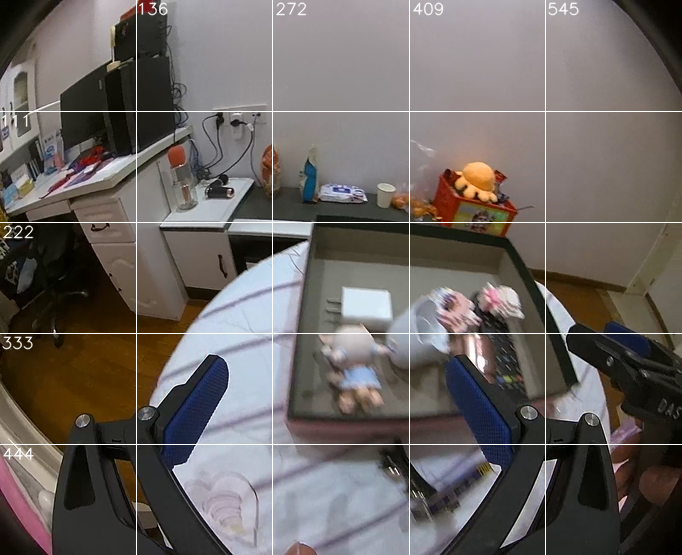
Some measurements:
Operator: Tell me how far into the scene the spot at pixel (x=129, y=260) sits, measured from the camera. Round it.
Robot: Roughly 77 centimeters.
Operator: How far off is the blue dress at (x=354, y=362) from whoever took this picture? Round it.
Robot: About 21 centimeters.
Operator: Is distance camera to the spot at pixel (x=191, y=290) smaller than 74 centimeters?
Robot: No.
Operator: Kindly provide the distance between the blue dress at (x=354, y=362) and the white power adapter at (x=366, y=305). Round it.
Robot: Around 7 centimeters.
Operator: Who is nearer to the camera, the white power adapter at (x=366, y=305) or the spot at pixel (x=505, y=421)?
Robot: The spot at pixel (x=505, y=421) is nearer.
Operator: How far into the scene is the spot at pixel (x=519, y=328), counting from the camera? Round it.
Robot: Depth: 27 centimeters.
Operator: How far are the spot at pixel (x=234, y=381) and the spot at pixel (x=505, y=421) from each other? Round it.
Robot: About 22 centimeters, straight-line.
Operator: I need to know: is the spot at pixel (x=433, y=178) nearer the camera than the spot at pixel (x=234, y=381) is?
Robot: No.
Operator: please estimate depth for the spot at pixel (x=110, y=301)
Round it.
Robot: About 108 centimeters from the camera.
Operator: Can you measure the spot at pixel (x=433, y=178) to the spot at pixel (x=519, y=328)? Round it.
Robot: They're about 97 centimeters apart.
